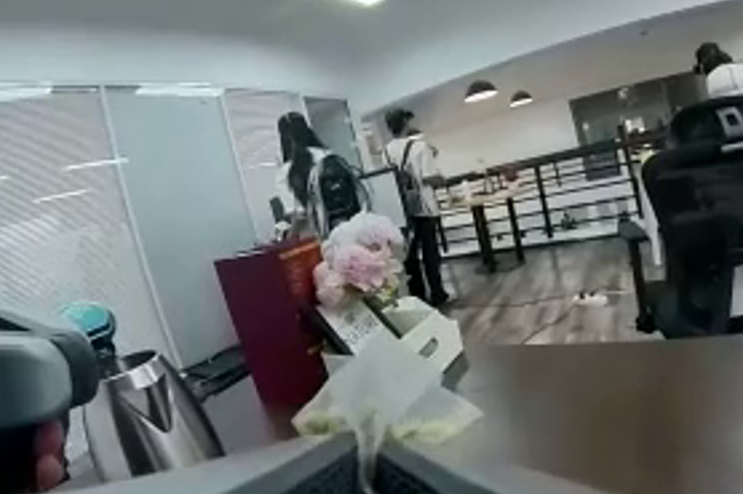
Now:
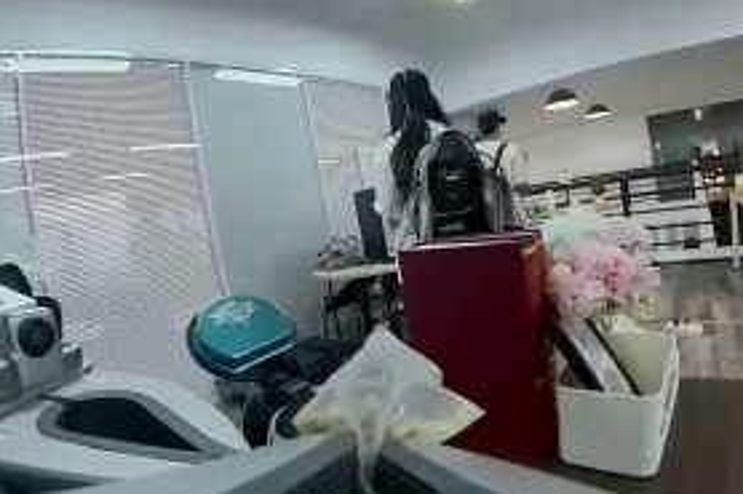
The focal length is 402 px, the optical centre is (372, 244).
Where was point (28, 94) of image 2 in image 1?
out of view
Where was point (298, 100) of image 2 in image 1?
[216, 111]
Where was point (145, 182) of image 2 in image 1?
[73, 202]
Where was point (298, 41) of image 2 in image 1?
[213, 54]
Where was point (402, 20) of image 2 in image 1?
[314, 27]
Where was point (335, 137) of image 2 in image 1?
[255, 144]
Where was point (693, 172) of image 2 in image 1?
[617, 149]
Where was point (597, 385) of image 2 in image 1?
[345, 350]
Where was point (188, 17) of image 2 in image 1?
[103, 40]
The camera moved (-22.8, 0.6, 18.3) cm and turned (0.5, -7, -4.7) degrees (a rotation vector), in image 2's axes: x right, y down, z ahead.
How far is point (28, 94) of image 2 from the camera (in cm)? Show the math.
Same point in image 1: out of view, so can't triangulate
Depth ≈ 190.2 cm
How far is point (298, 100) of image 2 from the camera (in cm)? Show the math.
Same point in image 1: (216, 111)
Lens distortion: too large to triangulate
Depth ≈ 336.5 cm
